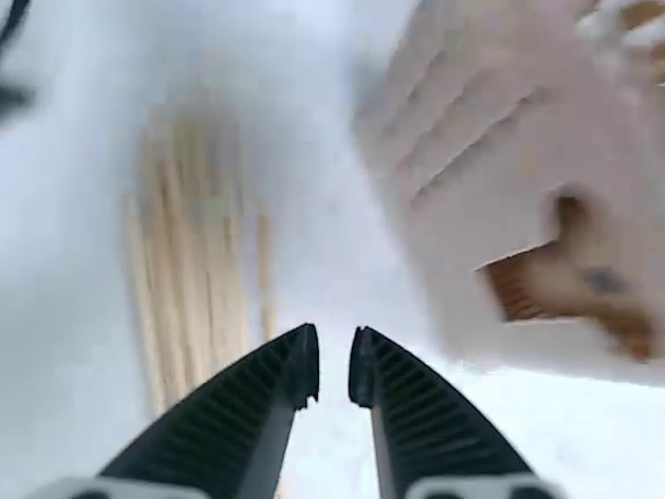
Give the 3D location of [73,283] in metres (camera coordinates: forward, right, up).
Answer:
(0.221, -0.108, -0.014)

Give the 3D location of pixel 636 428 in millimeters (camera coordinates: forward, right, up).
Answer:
(260, 153, -90)

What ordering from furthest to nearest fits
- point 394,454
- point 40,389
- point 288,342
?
point 40,389, point 288,342, point 394,454

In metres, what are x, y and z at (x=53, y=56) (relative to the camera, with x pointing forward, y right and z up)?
(0.240, -0.126, 0.087)

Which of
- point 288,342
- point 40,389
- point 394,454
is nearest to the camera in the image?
point 394,454

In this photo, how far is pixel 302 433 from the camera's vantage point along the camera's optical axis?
0.228 m

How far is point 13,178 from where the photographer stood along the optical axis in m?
0.225

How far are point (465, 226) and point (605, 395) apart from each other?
133 mm

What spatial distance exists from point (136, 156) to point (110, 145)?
0.012 meters

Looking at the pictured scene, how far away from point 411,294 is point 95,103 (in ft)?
0.555

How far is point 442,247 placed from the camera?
220 millimetres

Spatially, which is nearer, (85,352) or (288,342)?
(288,342)

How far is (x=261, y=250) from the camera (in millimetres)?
240

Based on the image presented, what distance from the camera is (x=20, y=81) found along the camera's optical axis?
23.4 centimetres

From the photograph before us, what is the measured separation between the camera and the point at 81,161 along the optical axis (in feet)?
0.762

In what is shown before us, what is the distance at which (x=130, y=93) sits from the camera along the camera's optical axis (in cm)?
24.4

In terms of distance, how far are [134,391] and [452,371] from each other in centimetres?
14.2

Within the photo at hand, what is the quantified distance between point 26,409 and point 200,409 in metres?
0.148

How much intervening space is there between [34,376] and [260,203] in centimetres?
11.6

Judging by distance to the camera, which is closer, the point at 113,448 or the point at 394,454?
the point at 394,454

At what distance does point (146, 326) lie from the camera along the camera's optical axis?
22.3 cm

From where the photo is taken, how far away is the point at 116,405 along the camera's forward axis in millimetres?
215

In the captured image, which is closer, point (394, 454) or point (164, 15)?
point (394, 454)
